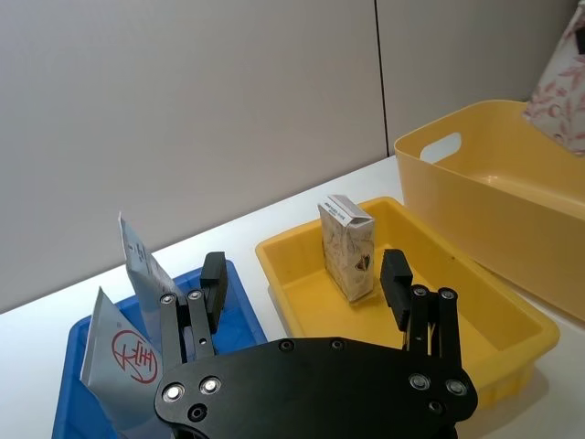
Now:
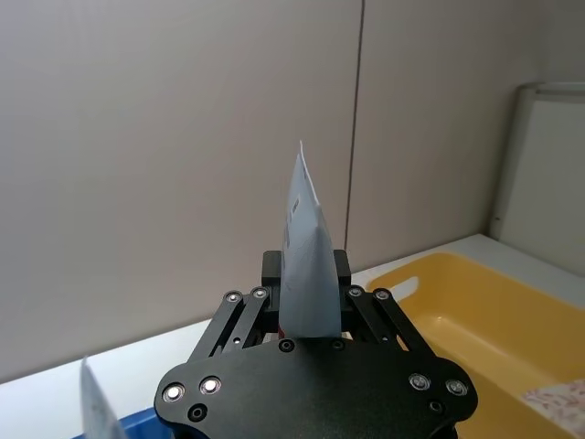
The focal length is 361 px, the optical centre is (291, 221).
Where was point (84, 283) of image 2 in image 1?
[134, 185]
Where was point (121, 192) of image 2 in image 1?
[142, 91]
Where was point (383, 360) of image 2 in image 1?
on the gripper
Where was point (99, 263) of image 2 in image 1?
[141, 164]
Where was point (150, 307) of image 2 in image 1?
[198, 204]
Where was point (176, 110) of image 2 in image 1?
out of view
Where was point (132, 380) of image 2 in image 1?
[192, 263]
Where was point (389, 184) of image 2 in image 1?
[427, 45]
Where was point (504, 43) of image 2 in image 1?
out of view
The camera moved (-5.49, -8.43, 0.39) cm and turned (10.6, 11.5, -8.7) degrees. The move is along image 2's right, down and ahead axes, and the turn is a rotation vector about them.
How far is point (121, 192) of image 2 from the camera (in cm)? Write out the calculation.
In image 1: (142, 91)
Lens distortion: small
Without the rotation = (142, 91) rotated by (-10.6, -11.5, 8.7) degrees = (79, 126)
Parallax in y = 126 - 192 = -66 px
Pixels from centre = 126 - 221 = -95 px
Depth = (focal length × move down - pixels from centre × move ahead) / parallax = (361 × (-8.43) - (-95) × 0.39) / (-66) = (-3043.23 - (-37.05)) / (-66) = -3006.18 / (-66) = 45.5 cm
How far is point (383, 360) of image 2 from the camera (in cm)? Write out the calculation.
In image 1: it moves with the camera, so can't triangulate
Estimated depth ≈ 11.3 cm
